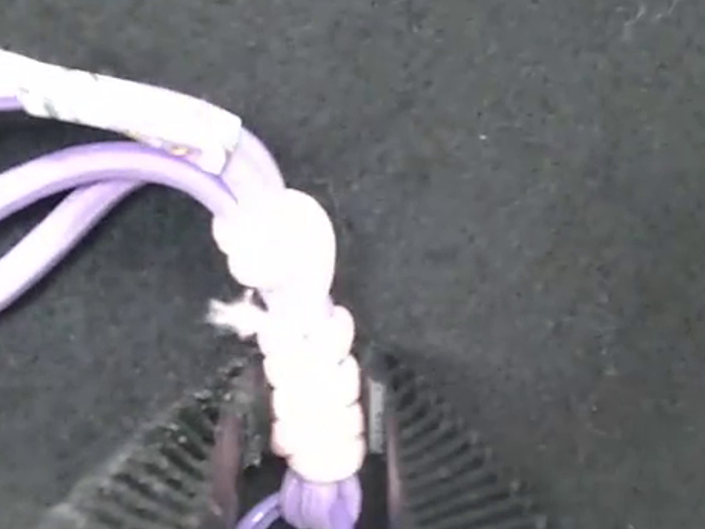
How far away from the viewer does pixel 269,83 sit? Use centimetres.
12.4 cm
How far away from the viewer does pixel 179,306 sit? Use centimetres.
12.4 cm
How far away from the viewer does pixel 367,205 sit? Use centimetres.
12.9 cm
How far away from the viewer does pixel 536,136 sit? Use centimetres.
13.4 cm
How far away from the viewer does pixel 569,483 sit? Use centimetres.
14.0 cm
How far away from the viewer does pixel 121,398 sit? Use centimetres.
12.4 cm
